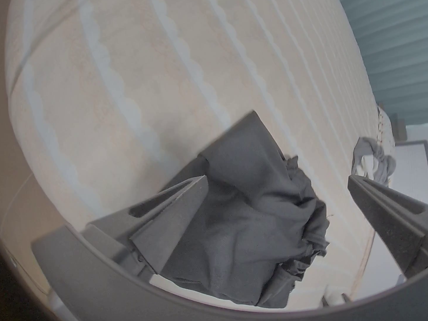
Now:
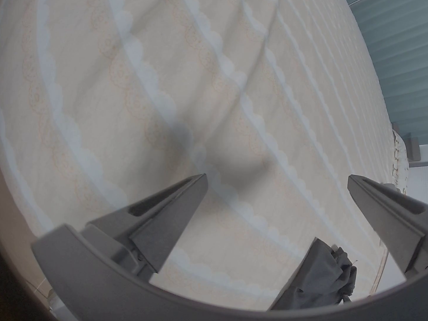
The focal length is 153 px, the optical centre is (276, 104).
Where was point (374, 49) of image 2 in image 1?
[357, 25]
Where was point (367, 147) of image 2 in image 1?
[338, 82]
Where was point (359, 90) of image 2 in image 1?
[327, 28]
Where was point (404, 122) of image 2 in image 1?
[389, 101]
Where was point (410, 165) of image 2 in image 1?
[396, 143]
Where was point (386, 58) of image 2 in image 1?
[370, 34]
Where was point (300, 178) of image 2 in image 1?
[230, 21]
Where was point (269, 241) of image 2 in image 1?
[173, 51]
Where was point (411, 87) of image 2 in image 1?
[396, 64]
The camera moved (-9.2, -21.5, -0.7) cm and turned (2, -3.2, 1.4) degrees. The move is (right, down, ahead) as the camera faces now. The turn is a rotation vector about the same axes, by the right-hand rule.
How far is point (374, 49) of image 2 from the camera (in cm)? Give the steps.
In image 1: (357, 25)
Lens distortion: too large to triangulate
Depth: about 124.8 cm
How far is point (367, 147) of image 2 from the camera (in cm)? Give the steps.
In image 1: (338, 82)
Lens distortion: too large to triangulate
Depth: about 48.5 cm
